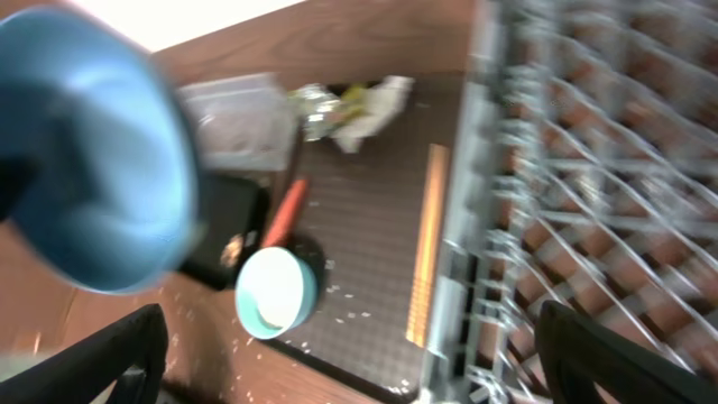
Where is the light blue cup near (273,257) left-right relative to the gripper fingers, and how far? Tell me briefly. Close to 0.119 m to the left.
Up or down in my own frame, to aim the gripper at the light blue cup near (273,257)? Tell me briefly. The gripper should go down.
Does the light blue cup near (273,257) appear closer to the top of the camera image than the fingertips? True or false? True.
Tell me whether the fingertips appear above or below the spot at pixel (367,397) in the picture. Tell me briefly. The fingertips appear above the spot at pixel (367,397) in the picture.
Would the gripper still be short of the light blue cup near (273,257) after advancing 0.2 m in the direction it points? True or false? True
